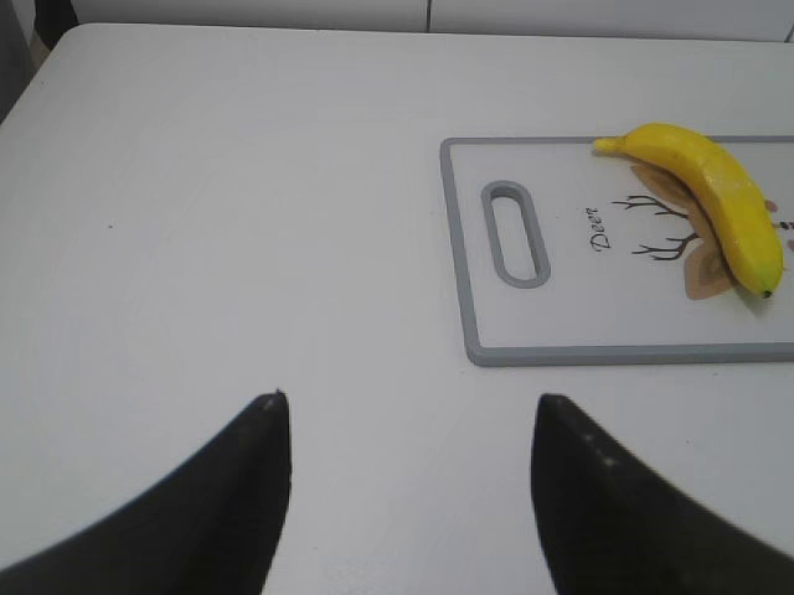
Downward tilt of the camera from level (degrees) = 52 deg
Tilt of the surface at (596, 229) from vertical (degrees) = 90 deg
